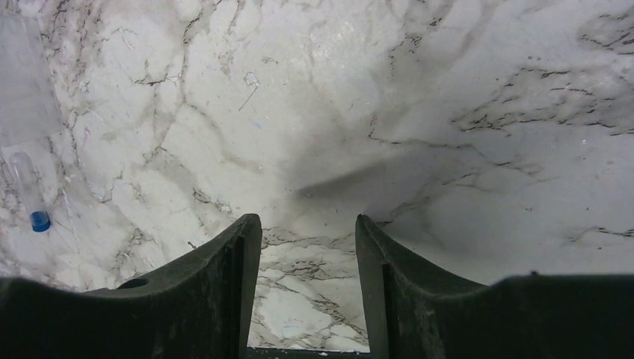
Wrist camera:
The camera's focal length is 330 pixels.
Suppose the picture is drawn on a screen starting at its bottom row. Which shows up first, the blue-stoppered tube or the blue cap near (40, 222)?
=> the blue cap
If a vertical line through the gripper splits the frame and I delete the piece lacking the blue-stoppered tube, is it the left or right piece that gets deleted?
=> right
